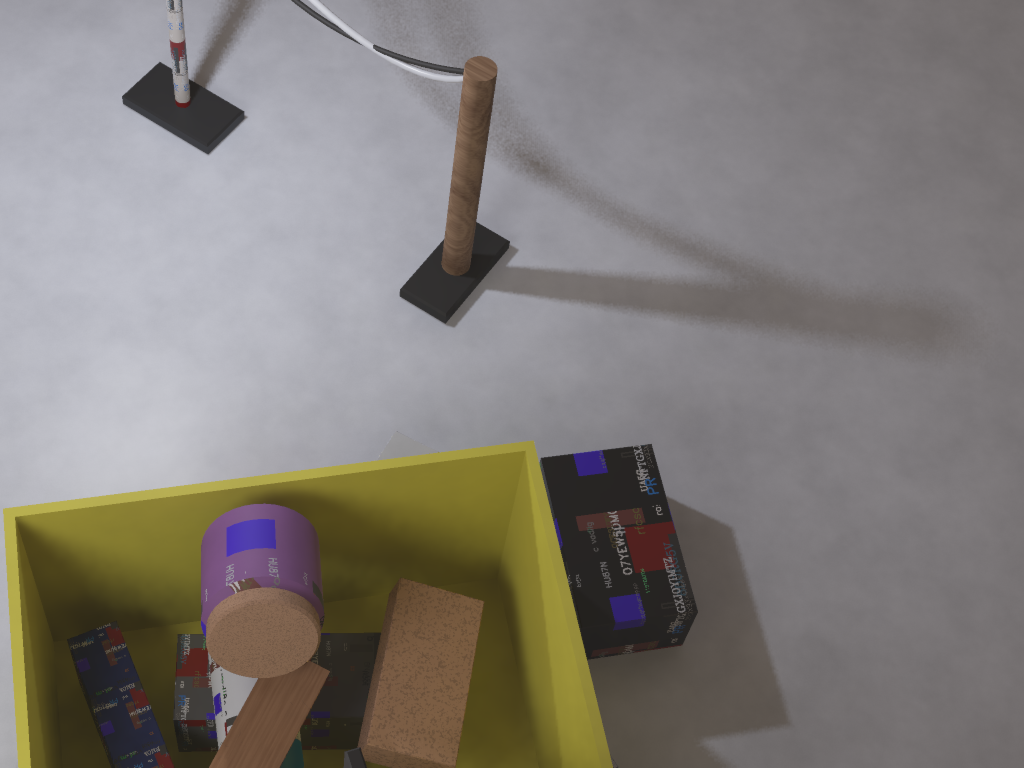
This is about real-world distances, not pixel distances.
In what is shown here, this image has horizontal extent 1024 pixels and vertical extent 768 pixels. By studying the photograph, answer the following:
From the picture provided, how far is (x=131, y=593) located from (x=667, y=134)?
73.2cm

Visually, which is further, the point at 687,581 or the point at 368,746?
the point at 687,581

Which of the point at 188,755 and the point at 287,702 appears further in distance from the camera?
the point at 188,755

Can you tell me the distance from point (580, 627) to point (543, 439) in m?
0.22

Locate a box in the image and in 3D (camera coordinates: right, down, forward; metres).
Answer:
(421, 677), at (-0.067, 0.218, 1.266)

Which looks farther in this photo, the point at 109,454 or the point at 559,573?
the point at 109,454

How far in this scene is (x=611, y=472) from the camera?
142.5 cm

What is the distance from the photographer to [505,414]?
1526mm

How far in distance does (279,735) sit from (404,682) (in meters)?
0.12

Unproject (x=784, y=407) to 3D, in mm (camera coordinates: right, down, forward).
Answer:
(250, 22, 1561)

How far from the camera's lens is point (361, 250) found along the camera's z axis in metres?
1.60

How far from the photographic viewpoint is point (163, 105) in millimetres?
1654

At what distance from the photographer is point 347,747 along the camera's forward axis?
1340 mm

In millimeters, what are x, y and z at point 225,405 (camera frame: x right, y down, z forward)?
(-252, 19, 1501)

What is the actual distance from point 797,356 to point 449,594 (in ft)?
1.52

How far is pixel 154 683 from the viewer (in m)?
1.36

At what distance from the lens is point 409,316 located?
1.57 meters

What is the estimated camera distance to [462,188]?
1.48 m
